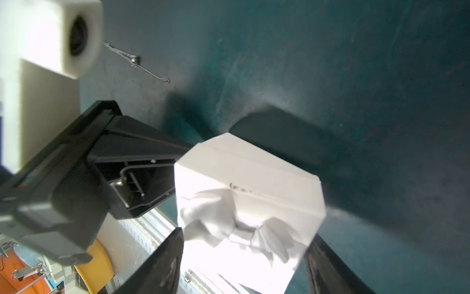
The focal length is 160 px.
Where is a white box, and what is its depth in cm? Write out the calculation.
Position in the image: (271, 189)
Edges: (175, 187), (305, 251)
Size in pixels = √((305 - 175)² + (251 - 187)²) = 145 px
Actual size ≈ 7.3 cm
Depth = focal length · actual size / size in pixels = 160 · 7.3 / 145 = 8.1 cm
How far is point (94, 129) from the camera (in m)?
0.111
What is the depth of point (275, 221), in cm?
8.0
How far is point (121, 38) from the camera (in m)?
0.163
